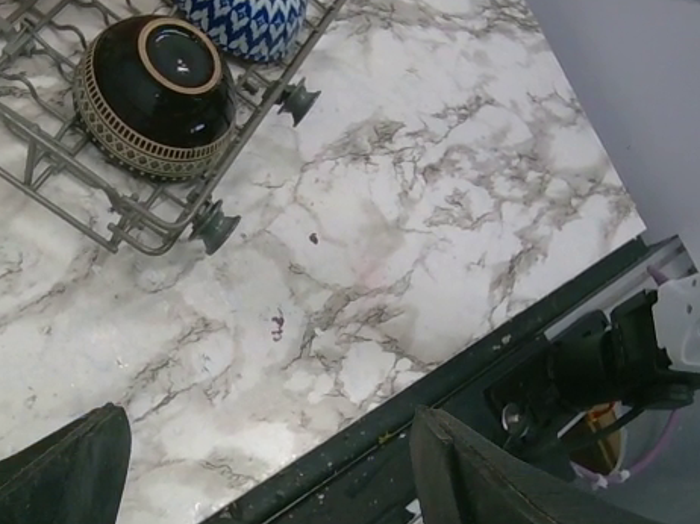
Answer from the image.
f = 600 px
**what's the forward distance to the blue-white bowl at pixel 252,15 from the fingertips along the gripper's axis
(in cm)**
Approximately 39.3 cm.

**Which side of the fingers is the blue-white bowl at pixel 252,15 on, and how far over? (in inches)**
1.0 in left.

